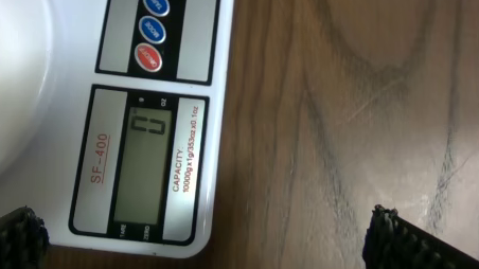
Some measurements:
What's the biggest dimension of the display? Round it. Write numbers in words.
two inches
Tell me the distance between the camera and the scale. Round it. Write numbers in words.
seven inches
